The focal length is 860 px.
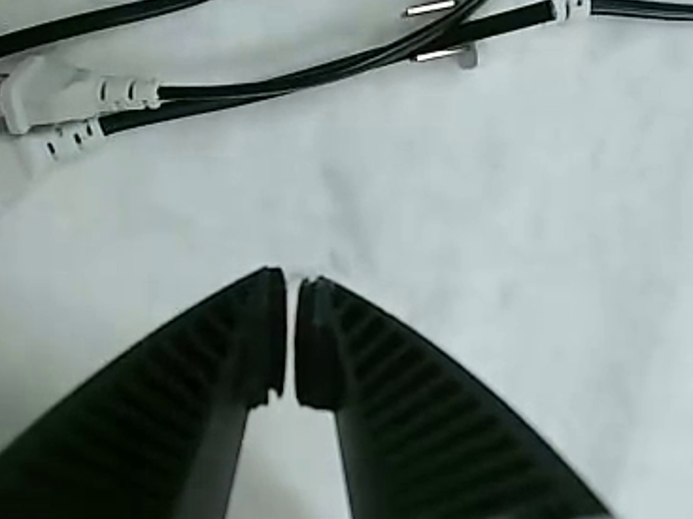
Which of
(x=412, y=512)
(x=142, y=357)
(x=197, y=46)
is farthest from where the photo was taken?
(x=197, y=46)

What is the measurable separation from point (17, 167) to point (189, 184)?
0.048 meters

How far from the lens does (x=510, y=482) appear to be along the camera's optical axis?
3.65 inches

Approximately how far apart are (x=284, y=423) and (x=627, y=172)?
0.394 ft

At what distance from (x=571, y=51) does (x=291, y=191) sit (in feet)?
0.288

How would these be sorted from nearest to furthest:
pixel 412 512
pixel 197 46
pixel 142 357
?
pixel 412 512 < pixel 142 357 < pixel 197 46

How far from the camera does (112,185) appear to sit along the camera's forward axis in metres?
0.238

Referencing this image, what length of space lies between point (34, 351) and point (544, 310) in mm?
144

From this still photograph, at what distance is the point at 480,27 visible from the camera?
228 millimetres

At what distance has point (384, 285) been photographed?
245mm

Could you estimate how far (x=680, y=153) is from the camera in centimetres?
24.4

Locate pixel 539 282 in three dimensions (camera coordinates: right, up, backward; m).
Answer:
(0.054, -0.006, -0.246)

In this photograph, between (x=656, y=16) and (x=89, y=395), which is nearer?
(x=89, y=395)

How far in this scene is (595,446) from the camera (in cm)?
25.3

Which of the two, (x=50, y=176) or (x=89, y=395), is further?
(x=50, y=176)

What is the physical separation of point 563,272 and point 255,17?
4.43 inches

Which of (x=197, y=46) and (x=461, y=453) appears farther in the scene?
(x=197, y=46)

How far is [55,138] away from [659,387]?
7.25 inches

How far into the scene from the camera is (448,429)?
10.2cm

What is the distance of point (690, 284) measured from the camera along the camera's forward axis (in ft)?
0.814

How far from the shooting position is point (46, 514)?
0.085 meters

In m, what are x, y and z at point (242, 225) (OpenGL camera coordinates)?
(-0.029, 0.010, -0.241)

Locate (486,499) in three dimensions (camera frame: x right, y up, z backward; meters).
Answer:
(0.014, -0.024, -0.090)
